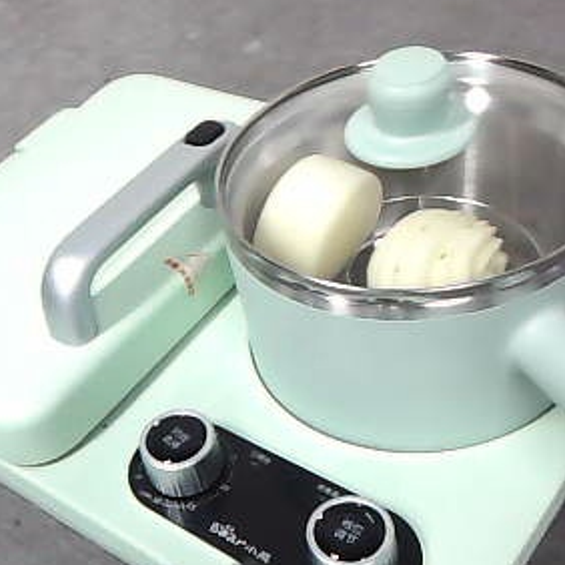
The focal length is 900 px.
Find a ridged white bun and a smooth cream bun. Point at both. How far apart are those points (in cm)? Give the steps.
Ridged white bun: pixel (437, 247), depth ≈ 36.5 cm
Smooth cream bun: pixel (319, 209), depth ≈ 38.8 cm
Difference in the image plane ≈ 4.9 cm
Depth difference = 38.8 - 36.5 = 2.3 cm
Total distance = √(difference in the image plane² + depth difference²) = √(4.9² + 2.3²) = 5.4 cm
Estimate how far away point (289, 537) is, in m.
0.357
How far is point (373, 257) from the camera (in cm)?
38.4
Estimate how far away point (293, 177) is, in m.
0.395
